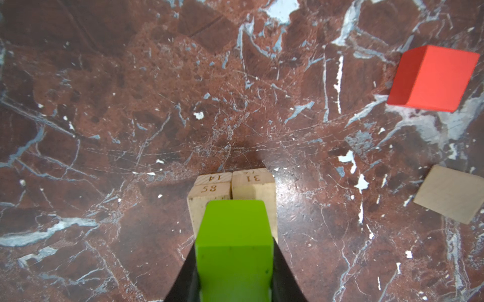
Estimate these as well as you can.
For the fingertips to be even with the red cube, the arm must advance 3.9 cm.
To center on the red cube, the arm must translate right.
